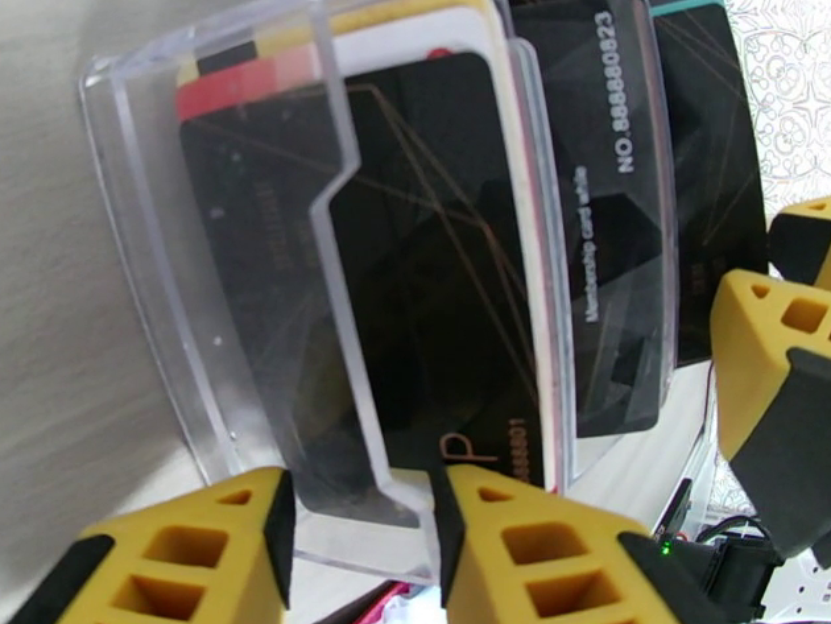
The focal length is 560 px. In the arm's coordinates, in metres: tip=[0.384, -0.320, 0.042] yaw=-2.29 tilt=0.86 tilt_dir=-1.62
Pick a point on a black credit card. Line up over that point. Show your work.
Black credit card: at (590, 34)
Going straight down, the gripper lands at: (357, 505)
Error right in the image ≈ 0.018 m
Error up in the image ≈ 0.080 m
Image right, in the arm's axes = (cos(yaw), sin(yaw)) = (cos(-2.29), sin(-2.29)) = (-0.659, -0.752)
Image up, in the arm's axes = (-sin(yaw), cos(yaw)) = (0.752, -0.659)
Move = error right * image right + error up * image up = 0.018 * (-0.659, -0.752) + 0.080 * (0.752, -0.659) = (0.048, -0.066) m
Target = tip + move = (0.384, -0.320) + (0.048, -0.066) = (0.432, -0.386) m
Distance to move = sqrt(0.048^2 + (-0.066)^2) = 0.082 m
Lined up before moving (within 0.02 m)? 0.082 >= 0.02, so no
